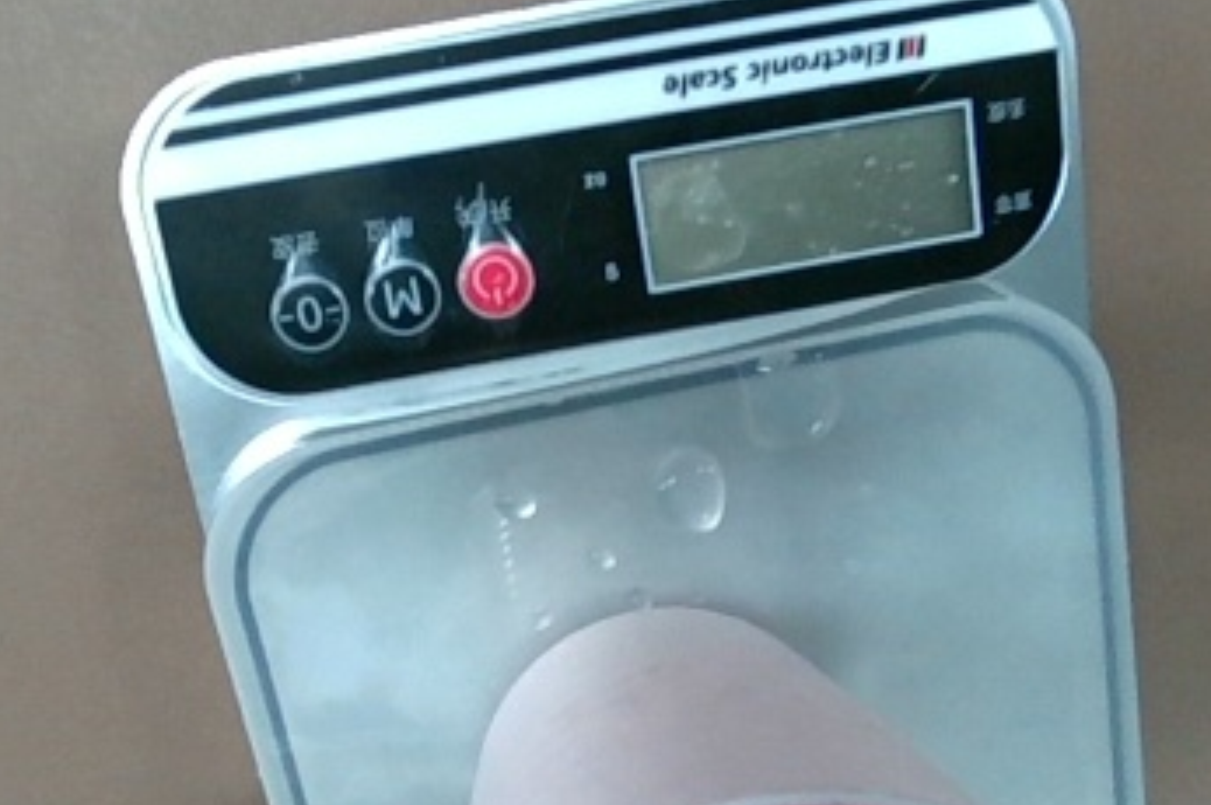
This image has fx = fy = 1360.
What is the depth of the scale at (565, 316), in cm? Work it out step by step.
Actual size: about 14.3 cm
Edges: (209, 563), (1117, 464)
Size in the image = sqrt((1117 - 209)^2 + (563 - 464)^2) = 913 px
Distance from the camera = focal length * actual size / size in the image = 1360 * 14.3 / 913 = 21.3 cm
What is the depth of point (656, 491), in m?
0.21
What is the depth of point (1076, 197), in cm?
21.5
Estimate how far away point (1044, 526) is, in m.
0.21
